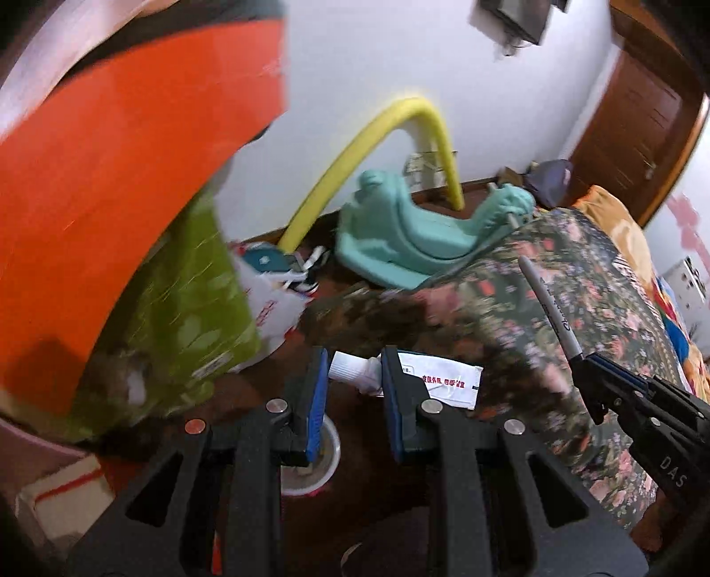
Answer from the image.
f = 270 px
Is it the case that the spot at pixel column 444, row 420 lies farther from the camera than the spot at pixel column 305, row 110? no
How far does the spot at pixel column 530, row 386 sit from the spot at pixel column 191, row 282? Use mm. 369 mm
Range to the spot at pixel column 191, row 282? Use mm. 204 mm
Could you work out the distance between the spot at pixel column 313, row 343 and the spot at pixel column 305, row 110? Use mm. 566 mm
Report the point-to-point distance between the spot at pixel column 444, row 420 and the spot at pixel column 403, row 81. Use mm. 884 mm
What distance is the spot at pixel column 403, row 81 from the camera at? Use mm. 646 mm
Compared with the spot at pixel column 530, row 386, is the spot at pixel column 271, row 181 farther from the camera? yes
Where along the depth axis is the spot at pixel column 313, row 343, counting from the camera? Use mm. 438 mm
